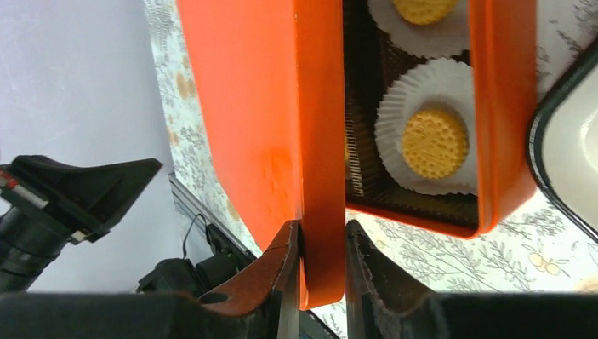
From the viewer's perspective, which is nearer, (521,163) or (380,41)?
(521,163)

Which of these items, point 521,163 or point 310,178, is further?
point 521,163

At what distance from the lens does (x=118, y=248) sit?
83.7 cm

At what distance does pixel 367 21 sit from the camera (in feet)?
0.868

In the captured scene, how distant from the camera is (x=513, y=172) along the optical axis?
0.185 meters

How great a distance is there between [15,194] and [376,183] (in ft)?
1.032

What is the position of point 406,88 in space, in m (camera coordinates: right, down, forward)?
(0.077, -0.058, 0.258)

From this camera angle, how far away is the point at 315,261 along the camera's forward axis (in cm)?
12.9

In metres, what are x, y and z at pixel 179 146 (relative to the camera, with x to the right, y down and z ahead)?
(-0.229, -0.043, 0.729)

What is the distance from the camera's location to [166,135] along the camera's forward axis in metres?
0.807

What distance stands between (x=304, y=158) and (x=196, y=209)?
2.240ft

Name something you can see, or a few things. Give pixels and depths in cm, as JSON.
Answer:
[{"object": "box", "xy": [500, 98], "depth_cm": 16.6}]

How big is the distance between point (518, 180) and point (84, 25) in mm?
706

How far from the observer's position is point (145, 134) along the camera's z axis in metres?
0.778

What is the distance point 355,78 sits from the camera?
277 mm

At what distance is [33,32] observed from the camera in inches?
24.04

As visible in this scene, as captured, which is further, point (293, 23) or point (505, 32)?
point (505, 32)

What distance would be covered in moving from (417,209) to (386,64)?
109mm
